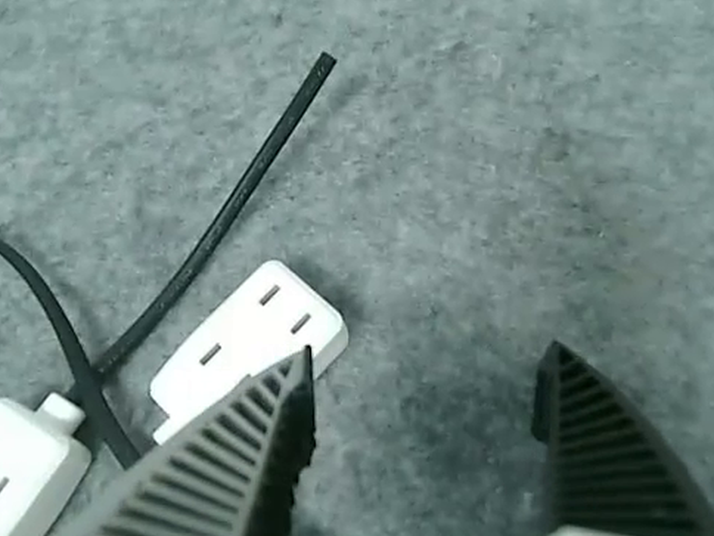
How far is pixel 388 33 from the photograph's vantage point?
23.6 centimetres

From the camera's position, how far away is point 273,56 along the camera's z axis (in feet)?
0.775

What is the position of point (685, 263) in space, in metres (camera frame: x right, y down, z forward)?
(0.097, -0.001, 0.194)

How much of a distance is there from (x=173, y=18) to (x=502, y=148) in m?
0.131

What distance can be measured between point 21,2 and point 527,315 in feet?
0.730

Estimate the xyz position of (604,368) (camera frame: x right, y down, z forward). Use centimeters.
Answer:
(6.9, 2.8, 18.5)

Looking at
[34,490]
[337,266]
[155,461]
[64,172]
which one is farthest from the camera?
[64,172]

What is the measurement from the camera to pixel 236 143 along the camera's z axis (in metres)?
0.224

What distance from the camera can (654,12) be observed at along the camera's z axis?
229 mm

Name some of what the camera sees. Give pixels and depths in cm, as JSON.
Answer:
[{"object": "white outlet socket", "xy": [252, 334], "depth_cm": 17.8}]

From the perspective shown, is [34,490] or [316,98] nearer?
[34,490]

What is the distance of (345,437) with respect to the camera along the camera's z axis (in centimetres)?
18.6

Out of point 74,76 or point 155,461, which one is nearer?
point 155,461

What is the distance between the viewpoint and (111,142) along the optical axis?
0.229 meters

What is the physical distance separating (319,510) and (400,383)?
0.040 metres

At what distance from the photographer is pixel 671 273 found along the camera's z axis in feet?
0.634

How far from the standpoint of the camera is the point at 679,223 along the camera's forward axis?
0.652ft

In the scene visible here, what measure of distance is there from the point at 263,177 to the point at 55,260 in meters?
0.070
